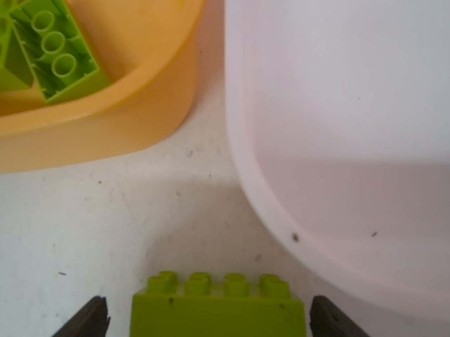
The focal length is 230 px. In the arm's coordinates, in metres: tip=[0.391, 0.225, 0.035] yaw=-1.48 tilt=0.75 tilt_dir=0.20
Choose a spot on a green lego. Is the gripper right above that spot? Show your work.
Green lego: pixel (217, 326)
Where the gripper would land: (202, 310)
Error right in the picture ≈ 0.007 m
Error up in the picture ≈ -0.004 m
Picture right, in the arm's axes = (cos(yaw), sin(yaw)) = (cos(-1.48), sin(-1.48)) = (0.091, -0.996)
Picture up, in the arm's axes = (-sin(yaw), cos(yaw)) = (0.996, 0.091)
Move = error right * picture right + error up * picture up = 0.007 * (0.091, -0.996) + (-0.004) * (0.996, 0.091) = (-0.003, -0.007) m
New position = tip + move = (0.391, 0.225) + (-0.003, -0.007) = (0.388, 0.218) m
Length of the move = sqrt((-0.003)^2 + (-0.007)^2) = 0.008 m
Lined up (within 0.02 m)? 0.008 < 0.02, so yes
